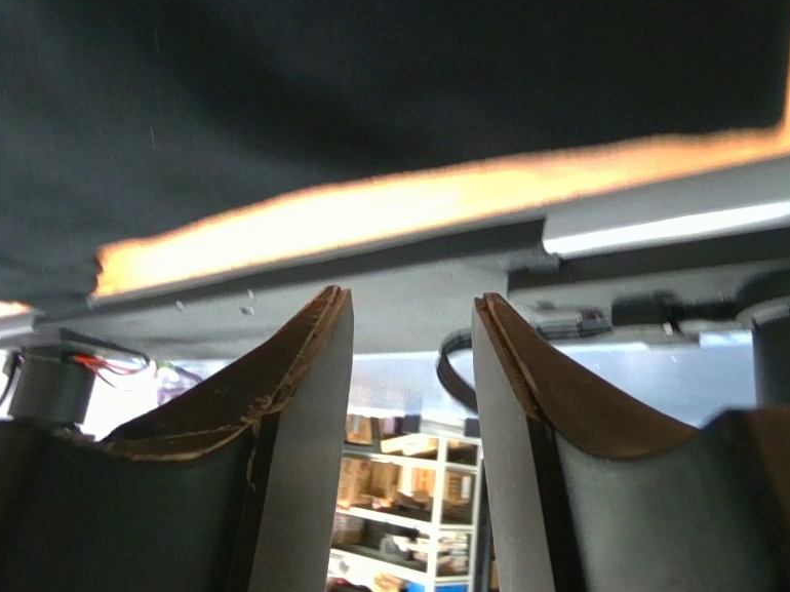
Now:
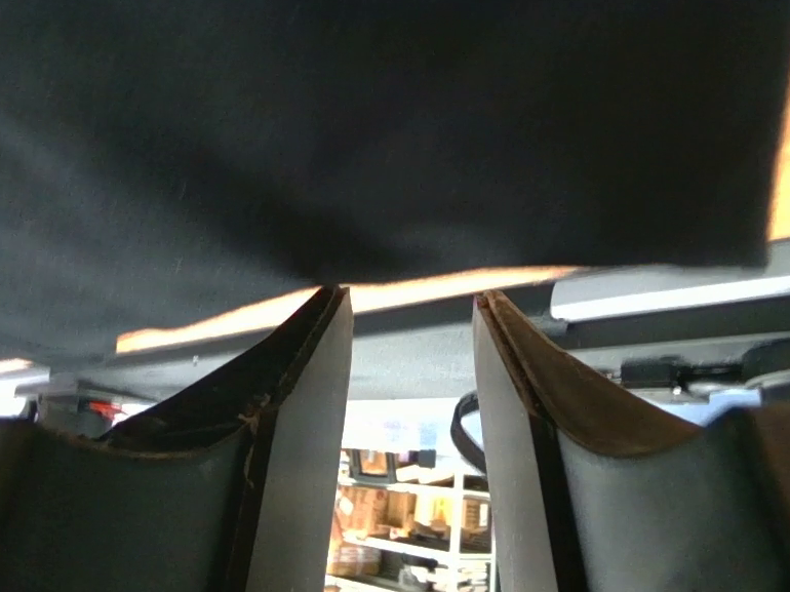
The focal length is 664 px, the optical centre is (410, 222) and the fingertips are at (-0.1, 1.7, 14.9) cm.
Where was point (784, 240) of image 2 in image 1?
[784, 157]
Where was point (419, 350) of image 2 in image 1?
[407, 292]
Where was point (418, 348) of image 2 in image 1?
[406, 290]
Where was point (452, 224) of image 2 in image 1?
[444, 99]
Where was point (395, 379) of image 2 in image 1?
[383, 328]
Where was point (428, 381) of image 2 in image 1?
[415, 329]
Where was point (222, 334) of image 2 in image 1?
[206, 275]
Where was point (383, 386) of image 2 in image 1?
[370, 337]
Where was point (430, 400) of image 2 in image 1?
[417, 355]
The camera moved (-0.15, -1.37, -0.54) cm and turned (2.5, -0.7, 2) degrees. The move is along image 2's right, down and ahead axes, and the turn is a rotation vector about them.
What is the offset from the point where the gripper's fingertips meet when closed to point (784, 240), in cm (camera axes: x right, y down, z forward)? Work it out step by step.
Same point in image 1: (784, 157)
Lens distortion: small
With the camera's turn undone = (784, 157) rotated by (-2.5, 0.7, -2) degrees = (791, 173)
Shift in y = 173 - 240 = -67 px
Pixels from centre = 173 - 222 = -49 px
Depth = (focal length * move down - pixels from centre * move ahead) / shift = (664 * (-1.37) - (-49) * (-0.54)) / (-67) = (-909.68 - 26.46) / (-67) = -936.14 / (-67) = 14.0 cm
Right of the camera = (x - centre x) * depth / focal length = (784 - 410) * 14.0 / 664 = 7.9 cm
Down from the camera = (y - centre y) * depth / focal length = (240 - 222) * 14.0 / 664 = 0.4 cm
Offset = (right, down, depth) - fingertips = (7.9, 0.4, 14.0) - (-0.1, 1.7, 14.9) = (8.0, -1.3, -0.9) cm
Would closing now pinch that exact spot? no
